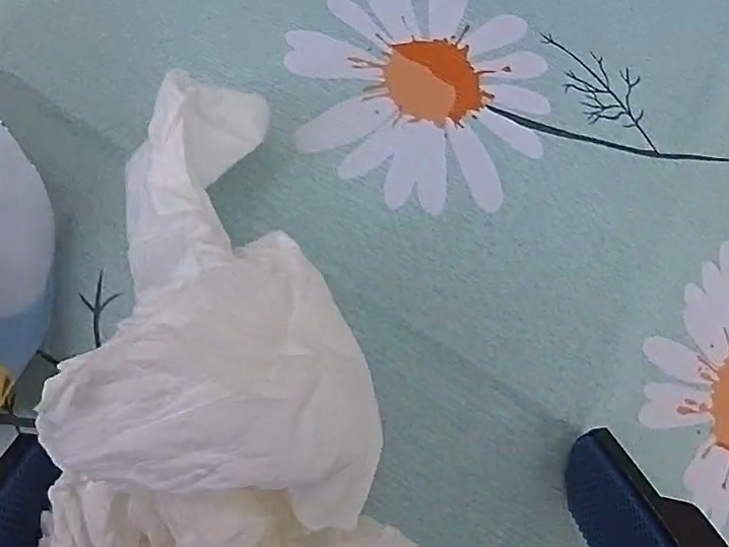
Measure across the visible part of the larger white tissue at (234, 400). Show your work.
Real size ~ 4.8 cm
Edges: (42, 398), (376, 403)
Apparent size = sqrt((376 - 42)**2 + (403 - 398)**2) = 334 px
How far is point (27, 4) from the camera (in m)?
0.141
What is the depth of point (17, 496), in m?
0.091
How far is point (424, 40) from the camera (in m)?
0.134
